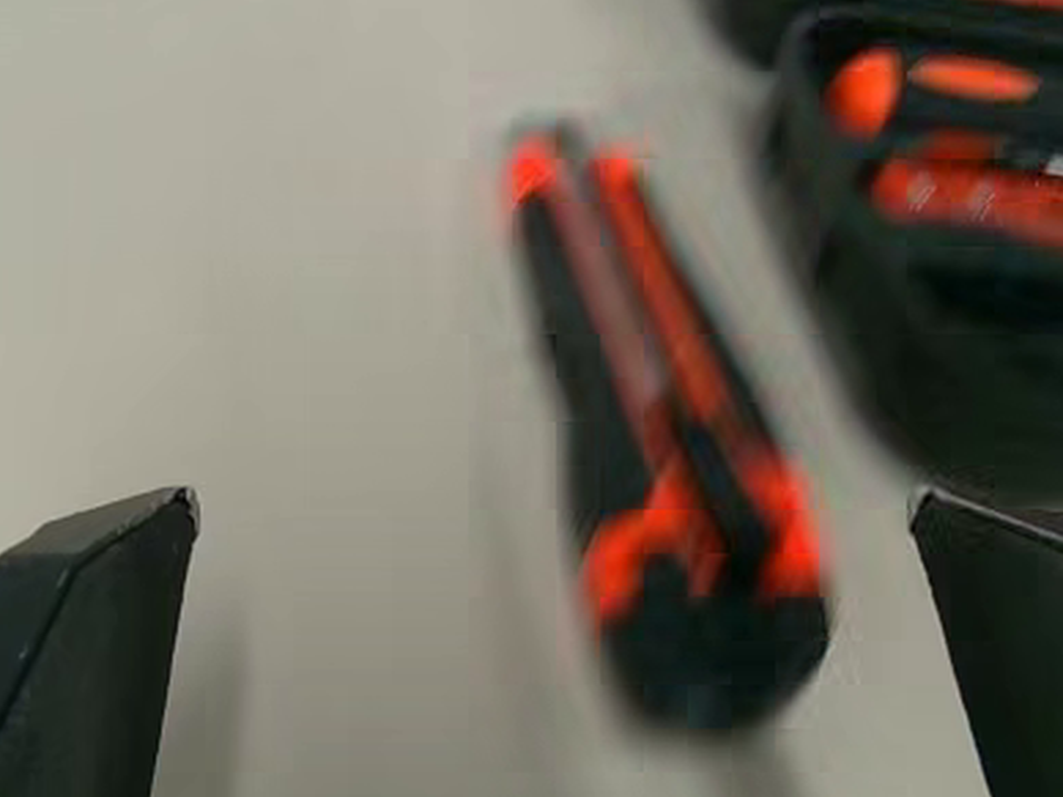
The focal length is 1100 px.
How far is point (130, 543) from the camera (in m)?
0.086
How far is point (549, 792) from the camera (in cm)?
14.7
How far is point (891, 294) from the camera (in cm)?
20.5
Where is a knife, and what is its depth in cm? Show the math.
Location: (664, 453)
Edges: (566, 441), (759, 404)
Apparent size = sqrt((759 - 566)^2 + (441 - 404)^2) = 197 px
Real size: about 3.3 cm
Depth = focal length * real size / apparent size = 1100 * 3.3 / 197 = 18.4 cm
